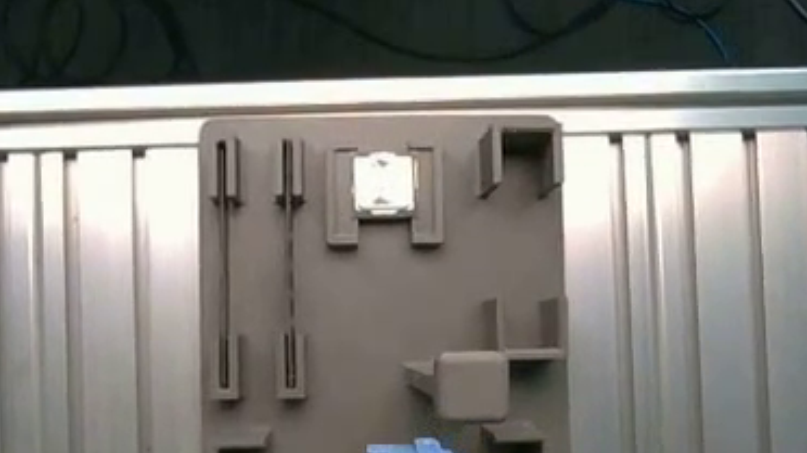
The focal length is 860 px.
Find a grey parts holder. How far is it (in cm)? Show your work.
Pixel: (385, 252)
Edge pixels: (202, 311), (565, 304)
Apparent span = sqrt((565 - 202)^2 + (311 - 304)^2) = 363 px
True span ≈ 19.8 cm
Distance = focal length * true span / apparent span = 860 * 19.8 / 363 = 46.9 cm
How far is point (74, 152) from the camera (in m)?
0.494
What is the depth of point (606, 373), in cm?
49.1
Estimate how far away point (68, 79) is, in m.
1.289
